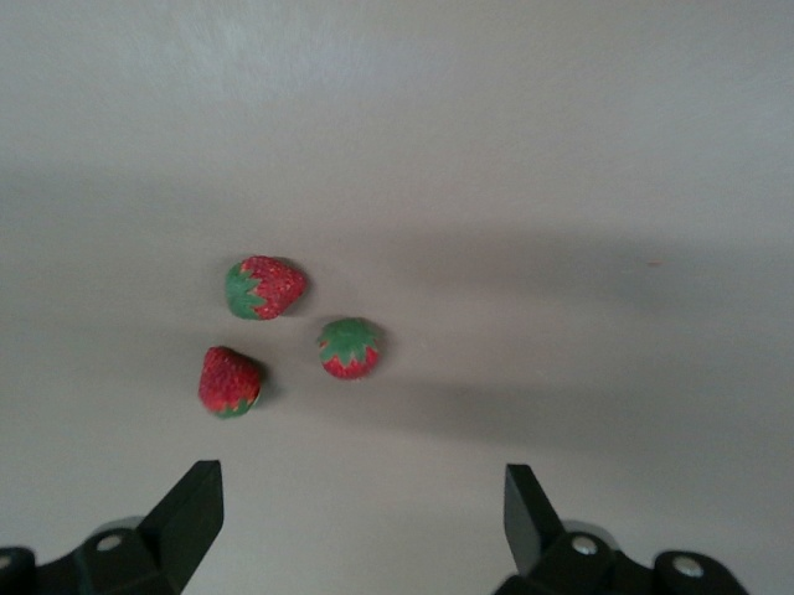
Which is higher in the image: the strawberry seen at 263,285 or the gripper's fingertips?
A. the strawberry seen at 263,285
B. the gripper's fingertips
A
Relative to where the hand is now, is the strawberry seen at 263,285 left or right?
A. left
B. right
A
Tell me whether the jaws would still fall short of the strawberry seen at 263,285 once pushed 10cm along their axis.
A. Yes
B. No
B
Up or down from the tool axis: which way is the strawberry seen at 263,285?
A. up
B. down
A
